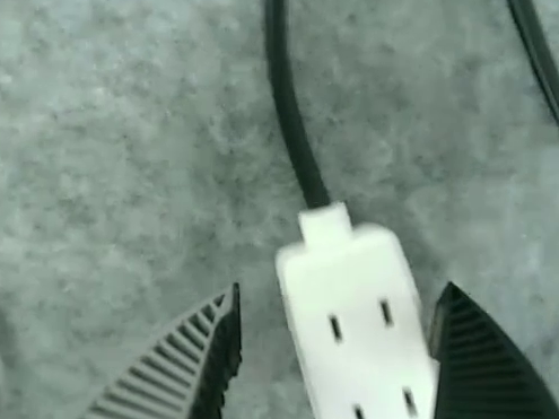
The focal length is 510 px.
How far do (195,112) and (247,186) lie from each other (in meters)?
0.021

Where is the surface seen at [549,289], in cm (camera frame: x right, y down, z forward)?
(7.7, 2.3, 14.6)

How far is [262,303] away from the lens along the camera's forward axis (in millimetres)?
132

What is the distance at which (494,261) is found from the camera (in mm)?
140

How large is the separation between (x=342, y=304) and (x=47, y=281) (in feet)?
0.226

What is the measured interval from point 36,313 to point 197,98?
63mm

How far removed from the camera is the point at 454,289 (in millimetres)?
117

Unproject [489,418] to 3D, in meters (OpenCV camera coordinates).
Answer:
(0.032, 0.032, 0.079)

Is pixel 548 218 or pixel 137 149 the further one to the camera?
pixel 548 218

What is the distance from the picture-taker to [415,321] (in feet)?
0.377

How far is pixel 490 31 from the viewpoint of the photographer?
0.411 ft

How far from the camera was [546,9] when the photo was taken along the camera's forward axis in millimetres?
126

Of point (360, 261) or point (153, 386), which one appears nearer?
point (153, 386)

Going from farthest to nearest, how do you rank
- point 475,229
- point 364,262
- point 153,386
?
point 475,229, point 364,262, point 153,386

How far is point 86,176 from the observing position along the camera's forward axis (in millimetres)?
117

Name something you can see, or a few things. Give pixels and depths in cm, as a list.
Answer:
- socket (361, 346): 11.5 cm

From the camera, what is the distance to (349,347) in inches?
4.53
